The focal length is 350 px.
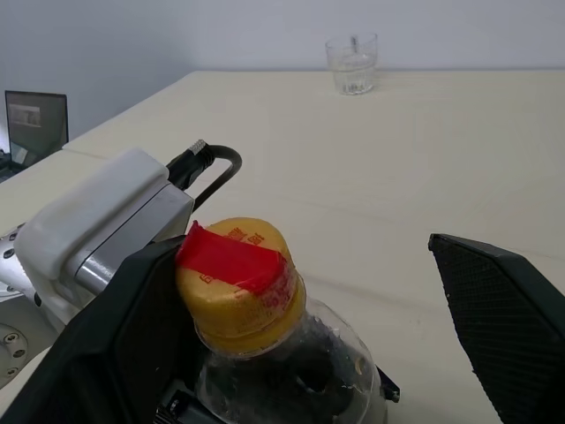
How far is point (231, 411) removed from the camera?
10.1cm

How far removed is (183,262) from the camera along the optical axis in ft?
0.278

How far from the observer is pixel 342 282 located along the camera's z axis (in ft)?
0.955

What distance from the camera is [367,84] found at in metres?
0.558

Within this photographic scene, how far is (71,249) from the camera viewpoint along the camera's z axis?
0.089 metres

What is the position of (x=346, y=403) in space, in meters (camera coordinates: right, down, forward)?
(0.021, 0.058, 0.105)

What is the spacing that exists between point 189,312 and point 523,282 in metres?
0.072

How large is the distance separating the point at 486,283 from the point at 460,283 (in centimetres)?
1.2

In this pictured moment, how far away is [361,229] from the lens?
334mm

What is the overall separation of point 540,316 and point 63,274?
0.107 m

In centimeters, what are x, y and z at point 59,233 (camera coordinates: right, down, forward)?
(-5.6, 0.5, 8.9)

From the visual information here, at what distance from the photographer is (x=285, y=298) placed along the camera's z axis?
0.268 feet

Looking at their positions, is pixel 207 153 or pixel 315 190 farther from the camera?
pixel 315 190

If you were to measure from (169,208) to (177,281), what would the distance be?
3.5 centimetres

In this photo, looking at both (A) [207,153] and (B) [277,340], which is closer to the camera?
(B) [277,340]

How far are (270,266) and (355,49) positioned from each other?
55.1 cm

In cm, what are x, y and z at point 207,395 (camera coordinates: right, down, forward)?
(-2.1, 5.6, 10.6)

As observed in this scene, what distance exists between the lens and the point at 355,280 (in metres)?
0.290

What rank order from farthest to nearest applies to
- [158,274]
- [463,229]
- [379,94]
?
[379,94] > [463,229] > [158,274]

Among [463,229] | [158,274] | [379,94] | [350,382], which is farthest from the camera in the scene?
[379,94]

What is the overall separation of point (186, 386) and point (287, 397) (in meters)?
0.039

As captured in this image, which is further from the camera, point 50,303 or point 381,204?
point 381,204

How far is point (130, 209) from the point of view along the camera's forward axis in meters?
0.102
